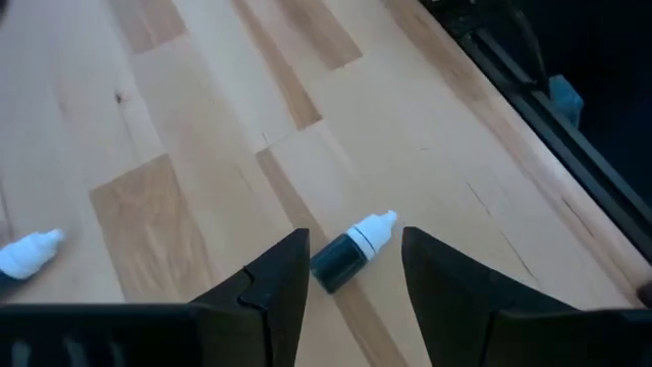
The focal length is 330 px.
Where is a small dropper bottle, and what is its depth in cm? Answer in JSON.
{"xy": [338, 261], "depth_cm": 14.9}
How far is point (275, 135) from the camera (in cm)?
18.8
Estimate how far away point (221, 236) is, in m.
0.170
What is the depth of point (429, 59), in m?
0.202
